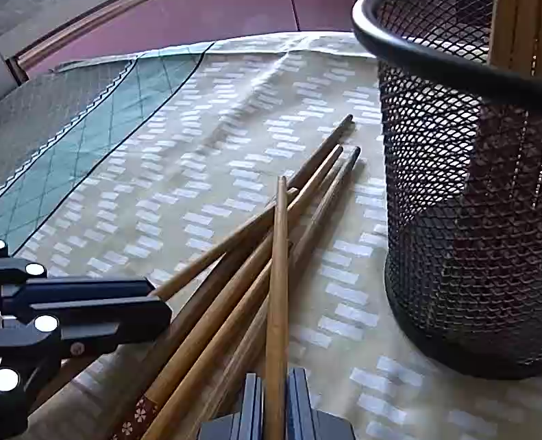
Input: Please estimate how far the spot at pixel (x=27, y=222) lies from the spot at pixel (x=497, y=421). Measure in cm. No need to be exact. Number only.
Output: 27
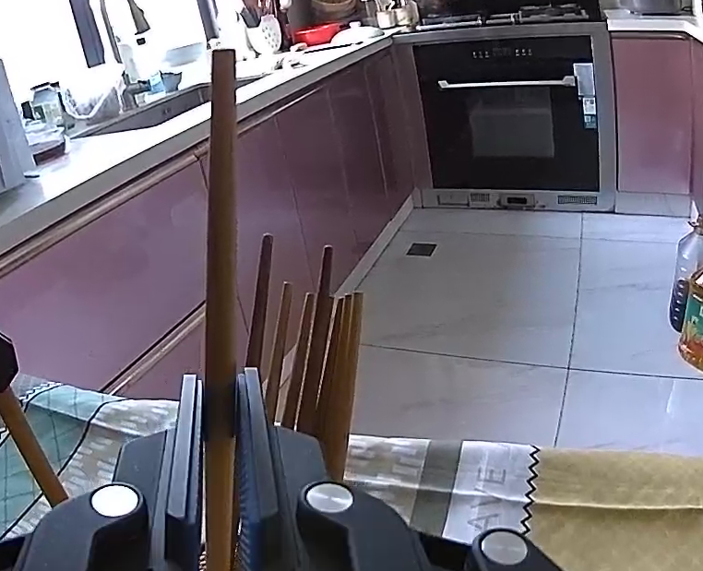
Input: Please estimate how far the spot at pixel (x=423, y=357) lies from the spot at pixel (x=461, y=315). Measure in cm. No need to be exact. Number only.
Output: 24
